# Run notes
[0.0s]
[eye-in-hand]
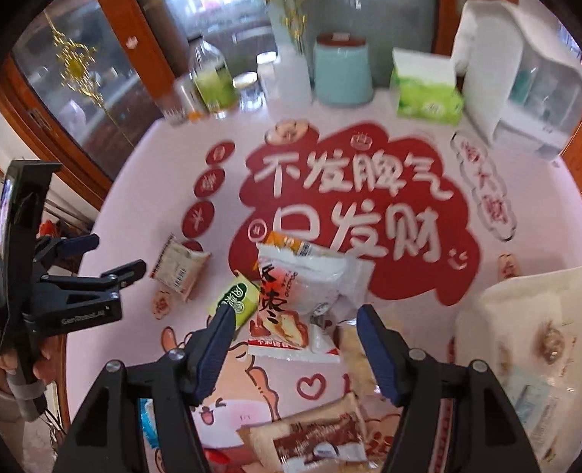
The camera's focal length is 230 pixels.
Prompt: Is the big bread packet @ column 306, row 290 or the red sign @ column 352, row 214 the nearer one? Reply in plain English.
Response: That's the big bread packet.

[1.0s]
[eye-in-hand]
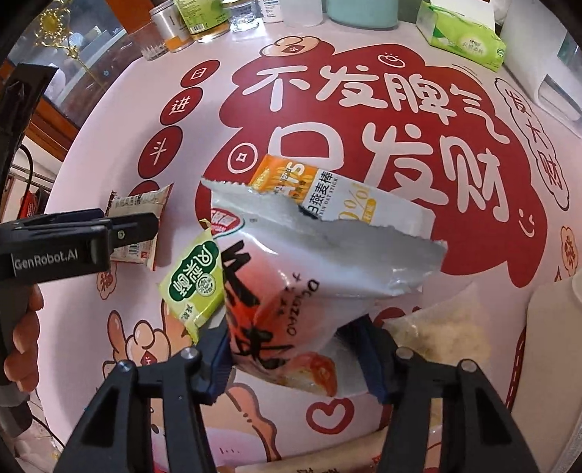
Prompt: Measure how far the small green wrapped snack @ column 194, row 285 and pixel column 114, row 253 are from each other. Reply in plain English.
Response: 99 millimetres

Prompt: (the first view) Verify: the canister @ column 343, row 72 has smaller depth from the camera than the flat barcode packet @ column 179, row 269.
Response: no

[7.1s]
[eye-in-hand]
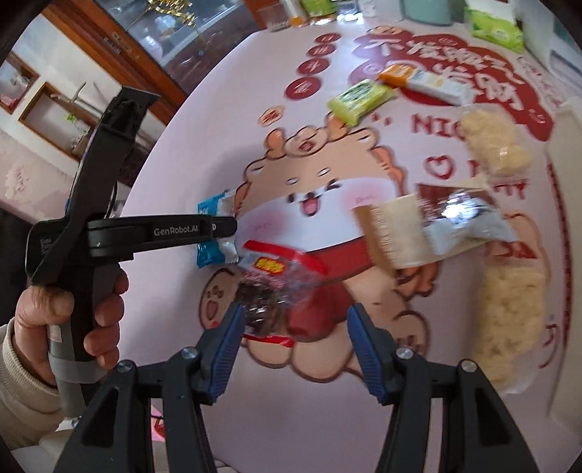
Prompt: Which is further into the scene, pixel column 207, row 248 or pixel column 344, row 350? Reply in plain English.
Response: The farther one is pixel column 207, row 248.

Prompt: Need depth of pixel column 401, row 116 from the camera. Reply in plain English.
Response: The depth is 207 millimetres.

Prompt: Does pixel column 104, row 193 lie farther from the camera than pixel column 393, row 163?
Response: no

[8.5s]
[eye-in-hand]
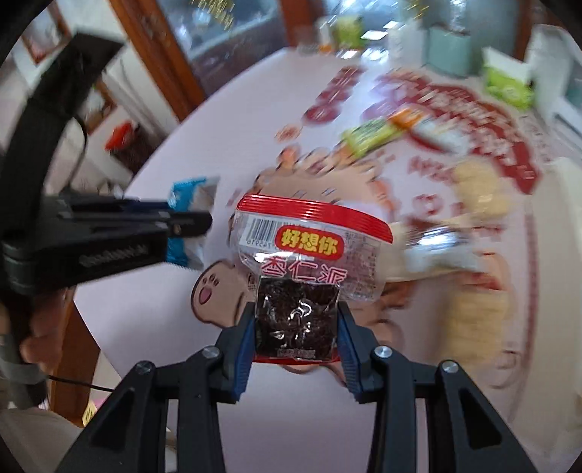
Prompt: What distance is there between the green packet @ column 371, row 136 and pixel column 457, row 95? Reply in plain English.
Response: Approximately 290 millimetres.

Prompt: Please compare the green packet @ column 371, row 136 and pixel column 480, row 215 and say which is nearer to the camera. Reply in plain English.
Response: It looks like pixel column 480, row 215 is nearer.

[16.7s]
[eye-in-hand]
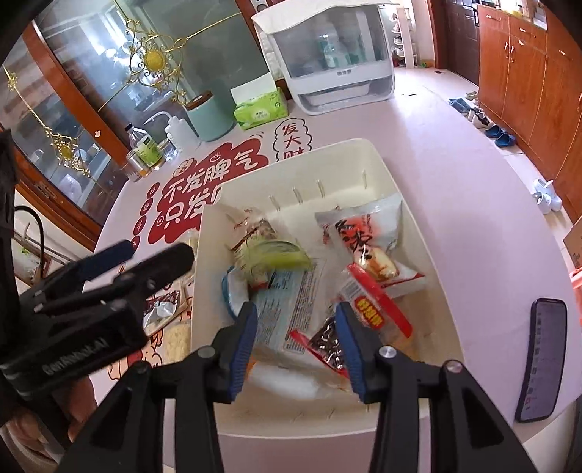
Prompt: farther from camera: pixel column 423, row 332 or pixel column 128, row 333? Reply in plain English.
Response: That would be pixel column 423, row 332.

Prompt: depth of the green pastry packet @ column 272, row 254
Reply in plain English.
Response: The green pastry packet @ column 272, row 254 sits about 266 millimetres away.

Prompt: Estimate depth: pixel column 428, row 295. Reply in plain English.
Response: Maybe 180 millimetres.

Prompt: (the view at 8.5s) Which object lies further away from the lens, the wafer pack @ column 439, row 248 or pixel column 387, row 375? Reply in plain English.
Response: Probably the wafer pack @ column 439, row 248.

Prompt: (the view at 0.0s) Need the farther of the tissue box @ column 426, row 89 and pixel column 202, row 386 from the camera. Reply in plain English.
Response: It would be the tissue box @ column 426, row 89.

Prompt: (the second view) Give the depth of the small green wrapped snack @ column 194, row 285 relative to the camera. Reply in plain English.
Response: Looks like 128 millimetres.

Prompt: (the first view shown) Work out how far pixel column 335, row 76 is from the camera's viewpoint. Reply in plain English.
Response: Depth: 327 millimetres.

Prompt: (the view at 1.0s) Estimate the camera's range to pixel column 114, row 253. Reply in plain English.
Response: Depth: 156 millimetres.

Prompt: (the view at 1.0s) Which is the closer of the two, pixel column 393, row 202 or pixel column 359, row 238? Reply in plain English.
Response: Pixel column 359, row 238 is closer to the camera.

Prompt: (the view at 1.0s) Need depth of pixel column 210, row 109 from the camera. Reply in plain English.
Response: Roughly 198 millimetres from the viewpoint.

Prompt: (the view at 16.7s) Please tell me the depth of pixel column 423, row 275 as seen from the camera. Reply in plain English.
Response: Around 187 millimetres.

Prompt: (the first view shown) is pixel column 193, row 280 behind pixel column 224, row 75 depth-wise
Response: no

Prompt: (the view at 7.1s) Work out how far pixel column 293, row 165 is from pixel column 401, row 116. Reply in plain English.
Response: Close to 132 millimetres.

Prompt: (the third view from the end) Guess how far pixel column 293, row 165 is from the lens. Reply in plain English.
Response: Maybe 231 millimetres.

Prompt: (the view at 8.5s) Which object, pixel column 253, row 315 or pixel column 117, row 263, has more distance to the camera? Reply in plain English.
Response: Pixel column 253, row 315 lies farther out.

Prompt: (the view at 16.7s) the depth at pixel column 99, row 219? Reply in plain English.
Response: 1059 millimetres, roughly.

